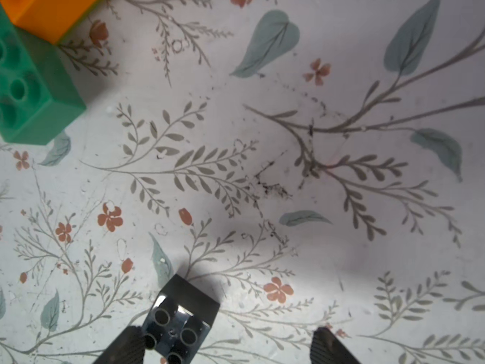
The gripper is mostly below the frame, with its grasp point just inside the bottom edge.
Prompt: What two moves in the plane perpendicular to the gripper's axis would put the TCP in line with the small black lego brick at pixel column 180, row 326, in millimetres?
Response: 26 millimetres to the left and 22 millimetres down

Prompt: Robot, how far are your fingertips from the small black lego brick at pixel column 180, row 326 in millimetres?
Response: 41 millimetres

